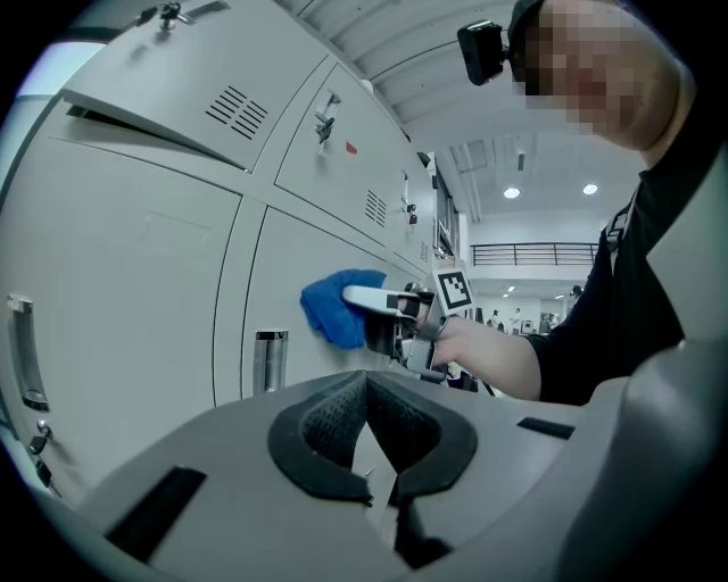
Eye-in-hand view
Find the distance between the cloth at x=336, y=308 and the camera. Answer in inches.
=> It's 8.6 in away.
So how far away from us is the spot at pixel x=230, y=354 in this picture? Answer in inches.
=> Roughly 5.9 in from the viewpoint.
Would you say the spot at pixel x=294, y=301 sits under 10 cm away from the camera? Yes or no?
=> No
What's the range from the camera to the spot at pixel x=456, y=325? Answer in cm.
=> Close to 22.4 cm.
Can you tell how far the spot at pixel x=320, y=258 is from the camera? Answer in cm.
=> Estimated at 24.4 cm.
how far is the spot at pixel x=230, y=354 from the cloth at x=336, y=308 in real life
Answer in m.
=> My estimate is 0.135 m.
